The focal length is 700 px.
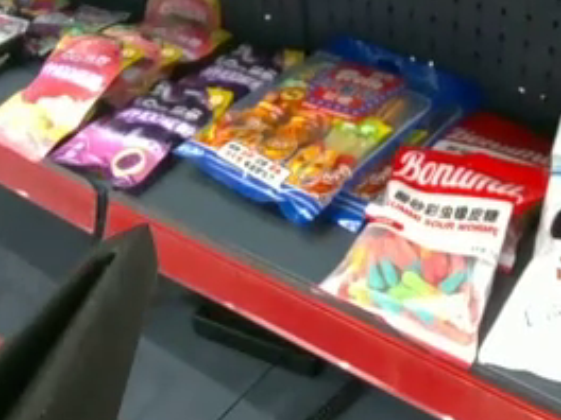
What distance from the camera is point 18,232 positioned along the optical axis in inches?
48.44

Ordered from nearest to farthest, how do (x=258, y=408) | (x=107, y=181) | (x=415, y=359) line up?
(x=415, y=359) → (x=107, y=181) → (x=258, y=408)

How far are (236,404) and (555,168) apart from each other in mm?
561

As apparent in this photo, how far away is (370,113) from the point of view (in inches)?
24.91

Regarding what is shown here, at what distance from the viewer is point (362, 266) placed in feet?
1.679

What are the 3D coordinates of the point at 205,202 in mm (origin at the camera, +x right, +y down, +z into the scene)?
(-61, -5, 609)

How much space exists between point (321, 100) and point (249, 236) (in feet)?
0.528

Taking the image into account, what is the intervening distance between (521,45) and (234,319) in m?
0.551

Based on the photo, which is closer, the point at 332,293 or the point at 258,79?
the point at 332,293

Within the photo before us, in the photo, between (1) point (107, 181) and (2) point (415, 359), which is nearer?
(2) point (415, 359)

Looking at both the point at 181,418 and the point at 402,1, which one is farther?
the point at 181,418

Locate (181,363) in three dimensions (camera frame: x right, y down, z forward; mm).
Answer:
(-133, 216, 980)

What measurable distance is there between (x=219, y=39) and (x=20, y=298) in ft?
1.803

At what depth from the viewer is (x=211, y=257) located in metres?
0.565

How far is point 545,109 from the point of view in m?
0.638

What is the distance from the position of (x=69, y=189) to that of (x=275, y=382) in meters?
0.405

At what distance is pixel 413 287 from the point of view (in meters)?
0.484

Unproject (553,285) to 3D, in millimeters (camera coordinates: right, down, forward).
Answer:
(184, 51, 449)

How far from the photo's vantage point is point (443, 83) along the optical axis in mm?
660

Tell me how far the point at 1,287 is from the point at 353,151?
76.3 cm

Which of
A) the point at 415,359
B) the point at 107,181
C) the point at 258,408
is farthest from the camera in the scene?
the point at 258,408

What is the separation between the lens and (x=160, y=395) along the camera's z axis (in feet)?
3.117

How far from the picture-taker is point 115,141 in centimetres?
67.7
